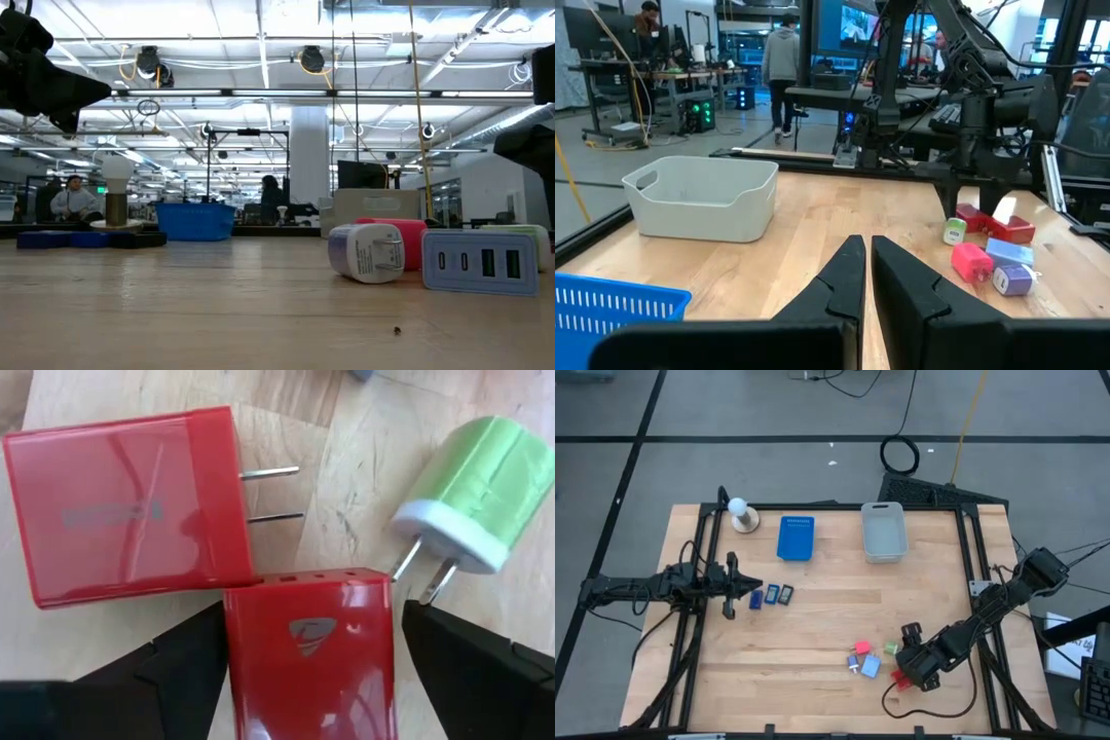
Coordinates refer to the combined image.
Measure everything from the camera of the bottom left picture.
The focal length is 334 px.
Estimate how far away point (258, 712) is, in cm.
8.6
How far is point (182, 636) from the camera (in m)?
0.08
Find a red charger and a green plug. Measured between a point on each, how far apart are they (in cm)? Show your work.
Red charger: at (308, 653), depth: about 8.5 cm
Green plug: at (479, 483), depth: about 8.8 cm
Offset in the image plane: about 6.3 cm
Depth offset = 8.8 - 8.5 = 0.3 cm
Distance = sqrt(offset in the image plane^2 + depth offset^2) = sqrt(6.3^2 + 0.3^2) = 6.3 cm
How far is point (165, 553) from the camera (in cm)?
8.1
